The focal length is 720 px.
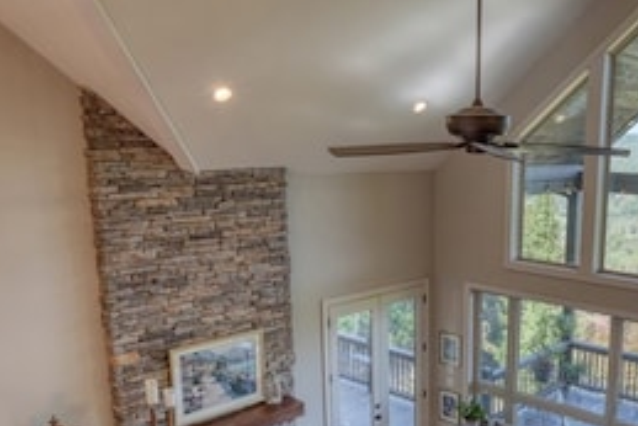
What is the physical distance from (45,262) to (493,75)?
4.05 metres

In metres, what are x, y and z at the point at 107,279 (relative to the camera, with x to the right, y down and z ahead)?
(-1.51, 0.53, 5.88)

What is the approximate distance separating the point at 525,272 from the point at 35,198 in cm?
441

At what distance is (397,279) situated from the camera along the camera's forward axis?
7.89 m

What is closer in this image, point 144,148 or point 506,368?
point 144,148

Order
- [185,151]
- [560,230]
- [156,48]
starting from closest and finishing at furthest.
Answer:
1. [156,48]
2. [185,151]
3. [560,230]

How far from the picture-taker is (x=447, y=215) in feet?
26.4

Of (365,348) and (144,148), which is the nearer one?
(144,148)

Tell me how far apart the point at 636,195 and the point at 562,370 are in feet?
6.78

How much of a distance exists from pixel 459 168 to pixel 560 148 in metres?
4.14

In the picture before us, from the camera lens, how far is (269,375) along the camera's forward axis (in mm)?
6876

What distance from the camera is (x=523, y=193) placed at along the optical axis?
7.33 metres

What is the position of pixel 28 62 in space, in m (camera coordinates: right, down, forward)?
(-1.84, -0.96, 5.52)

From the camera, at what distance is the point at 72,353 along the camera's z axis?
5867 mm

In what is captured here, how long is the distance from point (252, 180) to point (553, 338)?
3435mm

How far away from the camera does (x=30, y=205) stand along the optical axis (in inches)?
221

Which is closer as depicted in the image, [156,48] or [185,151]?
[156,48]

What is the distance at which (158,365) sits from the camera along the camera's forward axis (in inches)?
245

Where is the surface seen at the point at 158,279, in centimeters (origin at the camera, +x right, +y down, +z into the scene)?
(-120, 56, 614)

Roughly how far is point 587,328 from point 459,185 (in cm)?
211

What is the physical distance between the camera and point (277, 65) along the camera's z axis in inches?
206

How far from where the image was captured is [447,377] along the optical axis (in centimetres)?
824

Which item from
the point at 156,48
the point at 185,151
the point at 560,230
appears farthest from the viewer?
the point at 560,230
